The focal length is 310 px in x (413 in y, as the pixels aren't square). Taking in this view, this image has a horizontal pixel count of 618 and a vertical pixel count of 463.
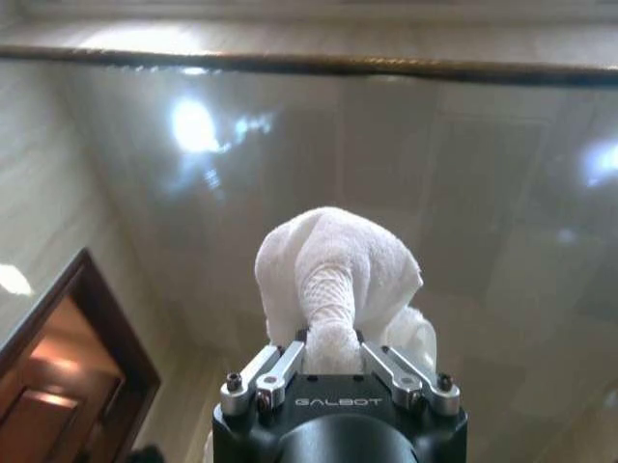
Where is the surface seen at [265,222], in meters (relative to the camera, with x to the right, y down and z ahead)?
(-0.188, -0.042, 1.215)

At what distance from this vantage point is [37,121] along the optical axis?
3.443 feet

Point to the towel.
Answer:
(334, 274)

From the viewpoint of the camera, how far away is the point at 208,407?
1698mm

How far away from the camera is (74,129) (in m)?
1.162

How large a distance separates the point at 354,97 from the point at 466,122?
0.316 m

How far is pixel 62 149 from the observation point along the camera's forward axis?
1.125 metres

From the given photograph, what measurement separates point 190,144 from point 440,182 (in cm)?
84.6

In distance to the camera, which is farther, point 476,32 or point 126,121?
point 126,121

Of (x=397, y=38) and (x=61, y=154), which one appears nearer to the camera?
(x=397, y=38)

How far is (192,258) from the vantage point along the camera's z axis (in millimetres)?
1410

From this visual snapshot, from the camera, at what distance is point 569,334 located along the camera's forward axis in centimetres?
120.2

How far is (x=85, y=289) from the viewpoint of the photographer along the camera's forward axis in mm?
1303

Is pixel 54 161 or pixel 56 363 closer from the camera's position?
pixel 54 161

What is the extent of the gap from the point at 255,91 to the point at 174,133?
0.345 m

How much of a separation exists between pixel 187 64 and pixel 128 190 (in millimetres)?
774

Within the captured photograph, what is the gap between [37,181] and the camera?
3.466 ft

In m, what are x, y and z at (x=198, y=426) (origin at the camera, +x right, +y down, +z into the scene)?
(-0.597, 0.739, 1.614)
